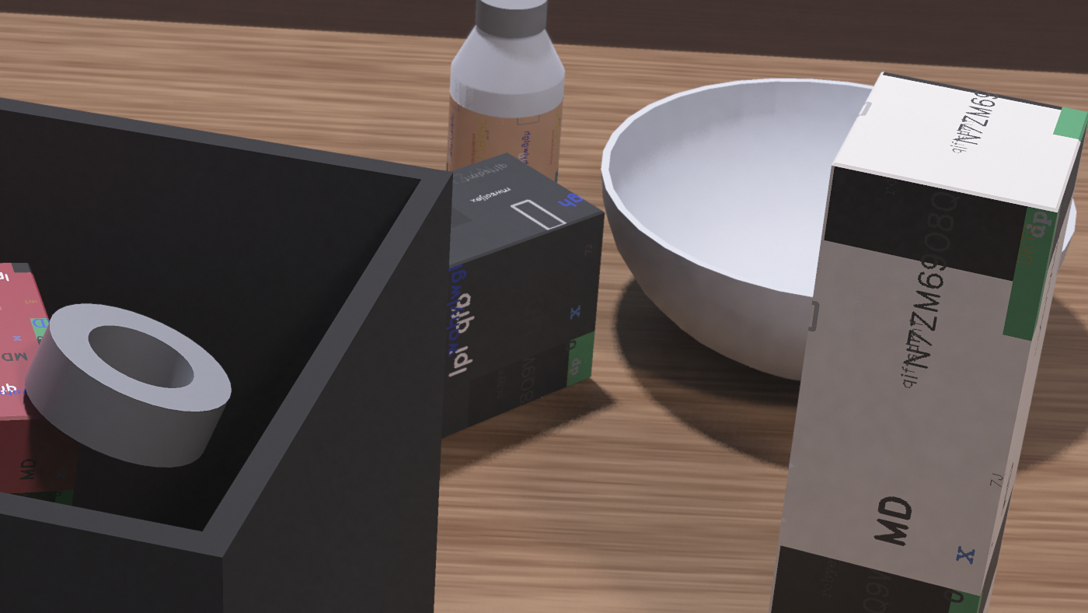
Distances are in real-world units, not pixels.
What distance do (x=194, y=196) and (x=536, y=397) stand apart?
8.86 inches

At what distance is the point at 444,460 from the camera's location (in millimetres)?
848

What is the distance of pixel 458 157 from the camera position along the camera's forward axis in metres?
0.970

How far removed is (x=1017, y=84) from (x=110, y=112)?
0.462 meters

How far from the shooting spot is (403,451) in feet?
2.237

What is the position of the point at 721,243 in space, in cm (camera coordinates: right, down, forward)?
(7.7, -2.7, 98.0)

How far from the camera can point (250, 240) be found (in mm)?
703

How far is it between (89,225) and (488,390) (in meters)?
0.202

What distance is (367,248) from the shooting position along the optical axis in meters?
0.695

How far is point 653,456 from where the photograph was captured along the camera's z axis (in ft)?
2.818

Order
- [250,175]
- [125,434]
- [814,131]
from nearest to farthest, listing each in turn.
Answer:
[125,434] → [250,175] → [814,131]

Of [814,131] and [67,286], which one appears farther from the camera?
[814,131]

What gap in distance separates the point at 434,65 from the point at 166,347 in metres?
0.511

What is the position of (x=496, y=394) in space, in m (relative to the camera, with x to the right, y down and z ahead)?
(-0.018, 0.034, 0.869)

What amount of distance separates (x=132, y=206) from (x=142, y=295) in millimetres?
32

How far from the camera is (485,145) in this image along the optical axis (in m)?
0.958

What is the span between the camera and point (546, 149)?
38.06 inches

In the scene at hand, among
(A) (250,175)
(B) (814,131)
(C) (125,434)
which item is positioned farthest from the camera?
(B) (814,131)

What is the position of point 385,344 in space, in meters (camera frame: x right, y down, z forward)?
(-0.045, 0.011, 0.635)

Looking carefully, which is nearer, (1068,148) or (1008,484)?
(1068,148)

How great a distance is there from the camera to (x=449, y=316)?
832 mm

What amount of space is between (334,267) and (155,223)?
0.059 meters
